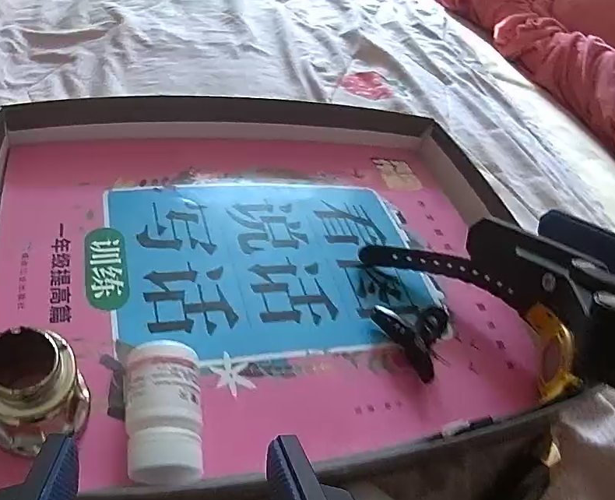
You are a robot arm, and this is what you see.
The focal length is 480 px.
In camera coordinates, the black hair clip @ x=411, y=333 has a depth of 0.217 metres.
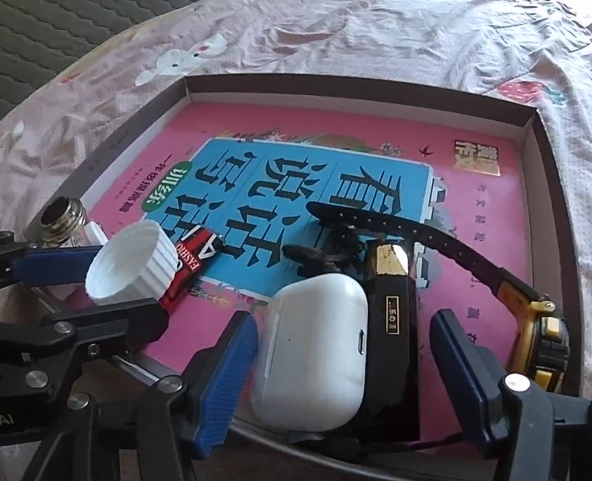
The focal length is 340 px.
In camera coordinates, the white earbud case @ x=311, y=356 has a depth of 0.107 metres.
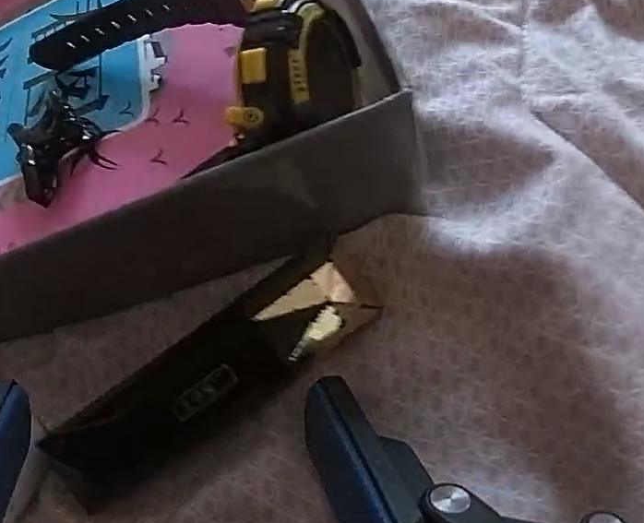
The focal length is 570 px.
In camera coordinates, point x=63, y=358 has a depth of 0.136 metres.
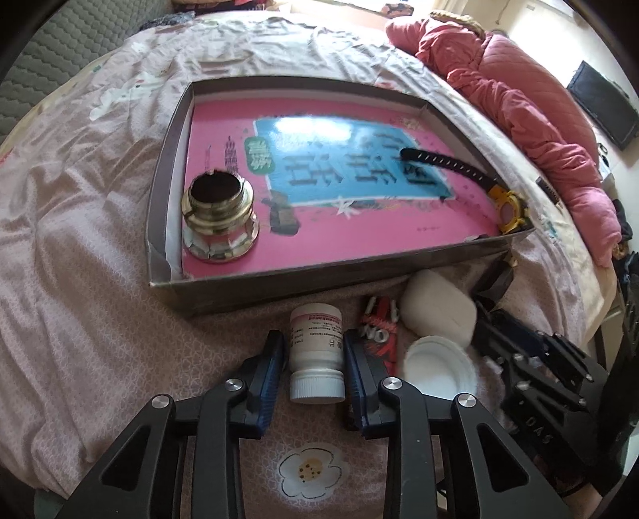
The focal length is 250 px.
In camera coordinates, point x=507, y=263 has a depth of 0.171 metres.
